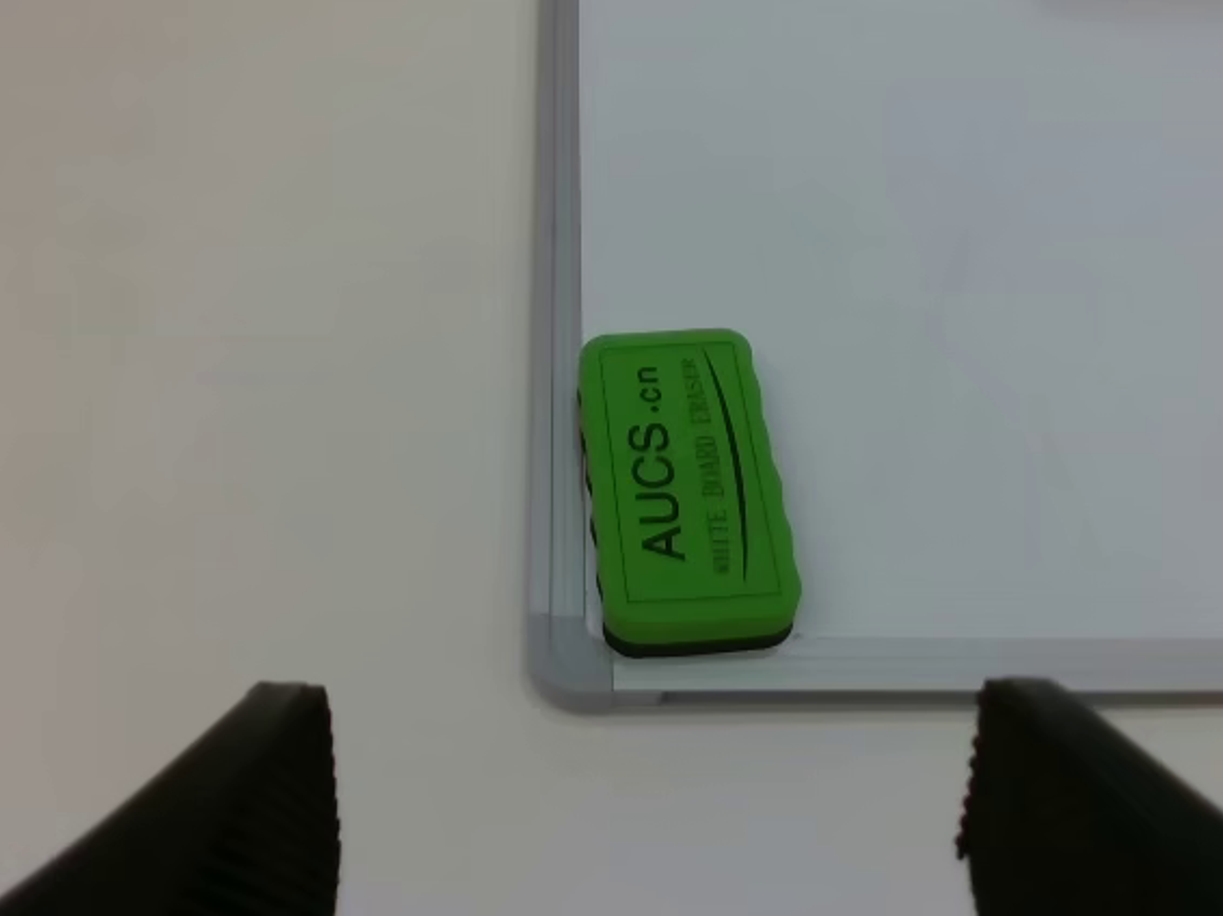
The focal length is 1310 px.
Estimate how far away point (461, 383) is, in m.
0.473
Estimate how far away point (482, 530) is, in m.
0.437
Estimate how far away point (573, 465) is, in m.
0.450
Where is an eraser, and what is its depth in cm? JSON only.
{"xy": [690, 493], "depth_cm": 41.3}
